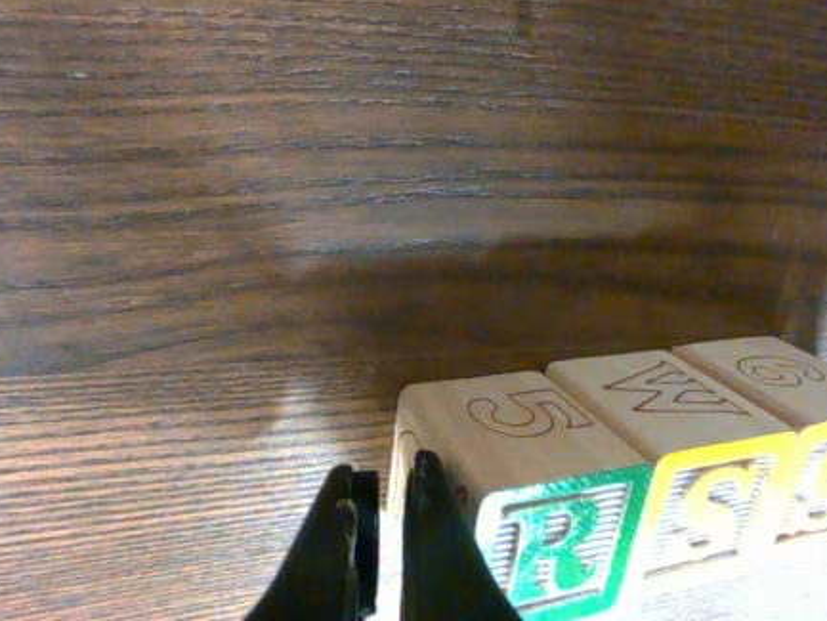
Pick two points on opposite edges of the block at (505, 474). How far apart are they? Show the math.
Real span ~ 4.6 cm
Opposite edges: (402, 392), (625, 569)
Apparent span = sqrt((625 - 402)**2 + (569 - 392)**2) = 285 px
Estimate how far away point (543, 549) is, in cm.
9.1
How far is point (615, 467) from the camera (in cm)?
9.1
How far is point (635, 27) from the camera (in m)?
0.10
